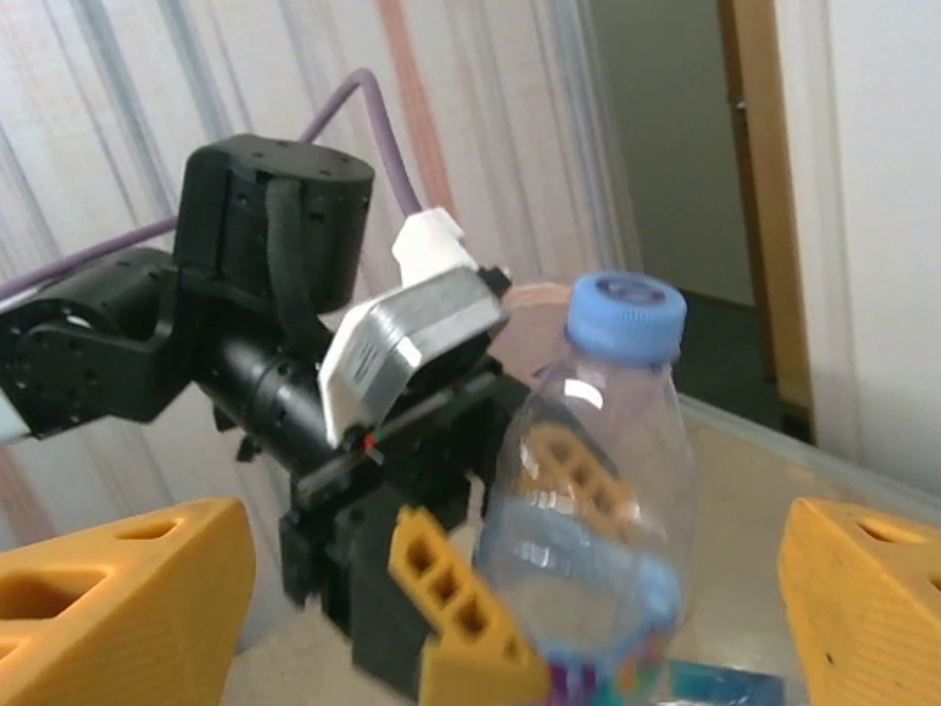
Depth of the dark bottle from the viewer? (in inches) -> no dark bottle visible
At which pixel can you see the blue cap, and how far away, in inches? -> (x=622, y=317), 7.1 inches
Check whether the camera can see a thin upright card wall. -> no
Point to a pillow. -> pillow not found
